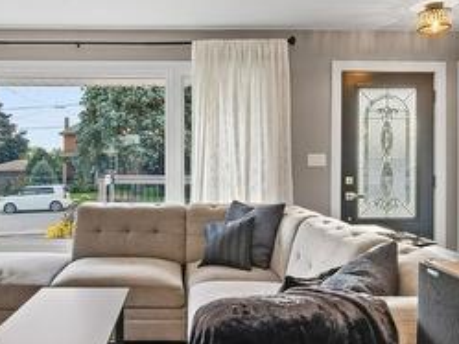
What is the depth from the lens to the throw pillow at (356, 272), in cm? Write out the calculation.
Opposite edges: (320, 284), (399, 284)
Real size across the view ≈ 28.6 cm
Size in pixels = 399 - 320 = 79 px
Focal length ≈ 540 px
Depth = focal length · real size / size in pixels = 540 · 28.6 / 79 = 195.5 cm
